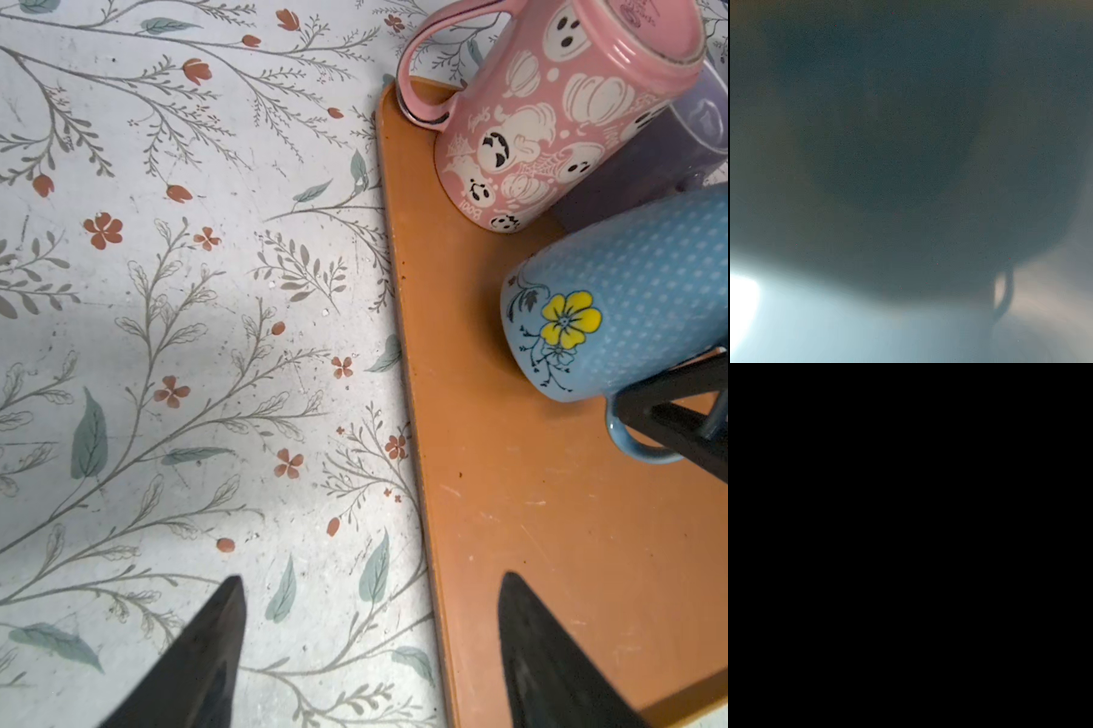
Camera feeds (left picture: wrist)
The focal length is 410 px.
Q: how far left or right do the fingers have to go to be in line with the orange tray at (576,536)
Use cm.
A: 12 cm to the right
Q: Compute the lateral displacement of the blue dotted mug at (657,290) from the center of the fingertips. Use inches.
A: 5 in to the right
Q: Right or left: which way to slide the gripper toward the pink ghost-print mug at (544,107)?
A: right
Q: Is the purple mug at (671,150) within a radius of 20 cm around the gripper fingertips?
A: no
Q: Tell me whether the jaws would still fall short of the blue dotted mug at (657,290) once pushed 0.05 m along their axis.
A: yes
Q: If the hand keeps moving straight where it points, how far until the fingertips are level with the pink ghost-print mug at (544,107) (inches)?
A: 6 in
